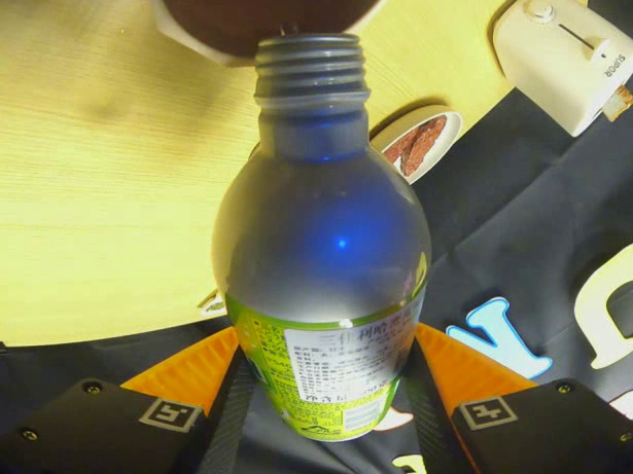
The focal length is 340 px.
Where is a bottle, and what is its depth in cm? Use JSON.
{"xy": [318, 238], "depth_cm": 7.6}
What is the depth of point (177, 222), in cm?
36.2
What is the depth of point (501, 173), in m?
0.641
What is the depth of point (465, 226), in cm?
68.0
